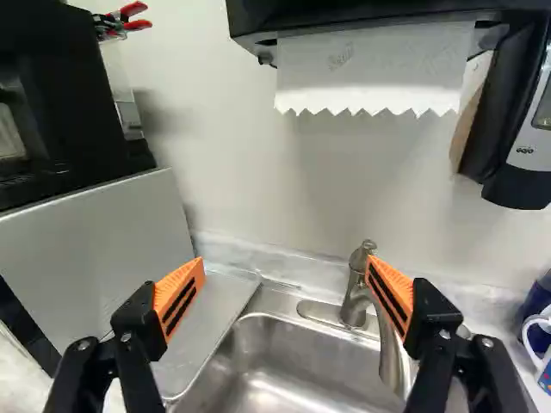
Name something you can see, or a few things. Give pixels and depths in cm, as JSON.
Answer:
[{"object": "paper towel dispenser", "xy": [370, 21], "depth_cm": 18.5}, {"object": "faucet", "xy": [355, 288], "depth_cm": 40.8}, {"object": "tray", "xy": [202, 331], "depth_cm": 44.9}]

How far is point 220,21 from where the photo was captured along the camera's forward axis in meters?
0.41

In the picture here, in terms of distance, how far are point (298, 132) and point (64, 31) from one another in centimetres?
41.5

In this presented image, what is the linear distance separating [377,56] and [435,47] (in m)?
0.05

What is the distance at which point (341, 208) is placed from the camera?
48.6cm

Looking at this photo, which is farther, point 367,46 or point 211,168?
point 211,168

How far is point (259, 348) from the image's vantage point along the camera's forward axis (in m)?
0.50

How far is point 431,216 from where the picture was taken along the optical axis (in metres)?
0.43

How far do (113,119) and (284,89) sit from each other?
0.36 meters

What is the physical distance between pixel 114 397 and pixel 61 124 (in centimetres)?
47.7

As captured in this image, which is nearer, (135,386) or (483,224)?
(135,386)

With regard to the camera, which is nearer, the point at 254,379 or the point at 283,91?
the point at 283,91

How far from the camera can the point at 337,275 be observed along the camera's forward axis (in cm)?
53.2

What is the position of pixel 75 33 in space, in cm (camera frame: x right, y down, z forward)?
(-33.5, -29.2, 30.9)

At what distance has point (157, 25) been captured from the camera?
0.45m

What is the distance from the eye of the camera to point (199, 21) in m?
0.42

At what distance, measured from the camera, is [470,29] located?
0.563ft

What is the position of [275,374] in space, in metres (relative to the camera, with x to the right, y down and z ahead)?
(-0.023, 0.406, 0.518)
